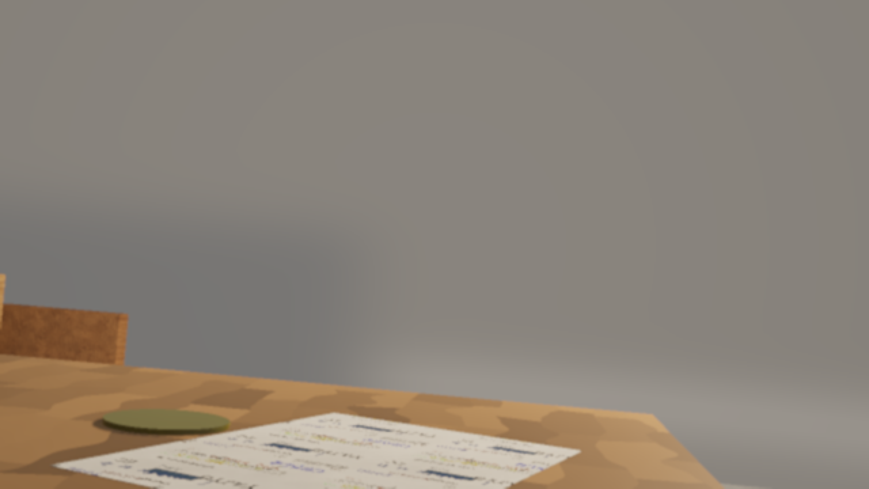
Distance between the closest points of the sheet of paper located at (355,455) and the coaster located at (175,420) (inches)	0.2
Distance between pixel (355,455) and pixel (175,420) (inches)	5.6
